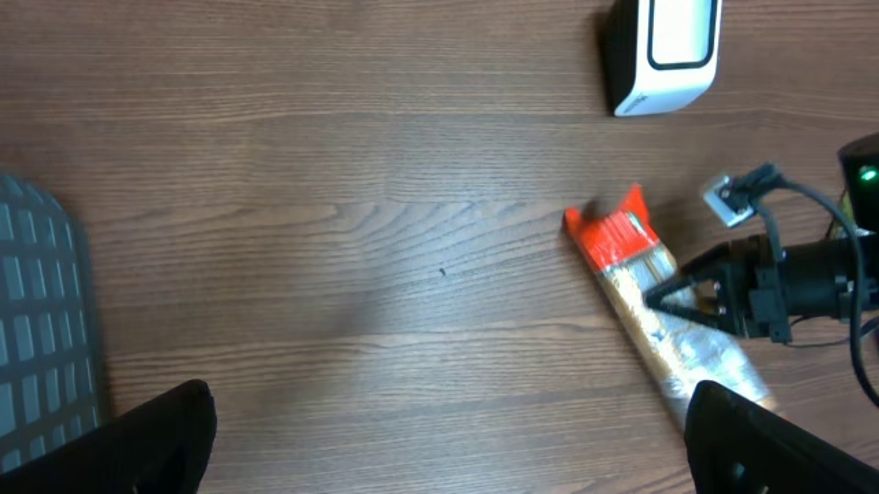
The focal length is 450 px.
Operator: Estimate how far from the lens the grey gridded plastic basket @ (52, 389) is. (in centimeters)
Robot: 28.3
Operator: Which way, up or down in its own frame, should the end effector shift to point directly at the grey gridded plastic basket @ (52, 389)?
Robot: down
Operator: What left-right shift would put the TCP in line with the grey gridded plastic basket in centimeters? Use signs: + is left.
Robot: 24.9
